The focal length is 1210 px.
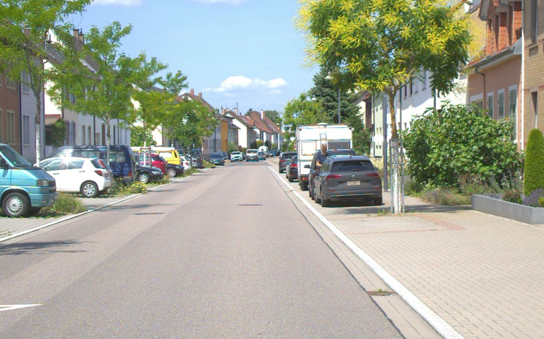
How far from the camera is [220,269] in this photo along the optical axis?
16.2 metres

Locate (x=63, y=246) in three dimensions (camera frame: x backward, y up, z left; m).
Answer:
(-21.05, -1.34, 3.64)

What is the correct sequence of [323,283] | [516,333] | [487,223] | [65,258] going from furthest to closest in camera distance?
[487,223] → [65,258] → [323,283] → [516,333]

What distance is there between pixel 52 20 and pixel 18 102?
3114 centimetres

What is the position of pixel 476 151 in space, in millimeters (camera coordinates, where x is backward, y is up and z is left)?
(-38241, 572, -6482)

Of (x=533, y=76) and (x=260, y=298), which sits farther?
(x=533, y=76)

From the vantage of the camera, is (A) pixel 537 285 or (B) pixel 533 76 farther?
(B) pixel 533 76

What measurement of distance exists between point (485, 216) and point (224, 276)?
12299mm

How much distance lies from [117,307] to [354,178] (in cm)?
2186

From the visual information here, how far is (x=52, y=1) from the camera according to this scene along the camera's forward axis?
1257 inches

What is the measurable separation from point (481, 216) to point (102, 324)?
16.6 metres

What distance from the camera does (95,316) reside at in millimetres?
11611

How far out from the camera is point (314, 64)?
1108 inches

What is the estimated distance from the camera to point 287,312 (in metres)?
11.7

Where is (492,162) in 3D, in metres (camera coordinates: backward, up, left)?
(-38.36, 0.21, -7.00)

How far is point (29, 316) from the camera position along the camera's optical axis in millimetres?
11760

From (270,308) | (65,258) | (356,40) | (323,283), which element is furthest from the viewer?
(356,40)

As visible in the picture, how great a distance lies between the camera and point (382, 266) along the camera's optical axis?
16.5 metres

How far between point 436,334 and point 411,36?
17.8 m

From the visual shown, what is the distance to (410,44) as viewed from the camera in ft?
93.9

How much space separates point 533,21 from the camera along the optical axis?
127 ft

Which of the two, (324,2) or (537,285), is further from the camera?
(324,2)

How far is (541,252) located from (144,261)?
228 inches
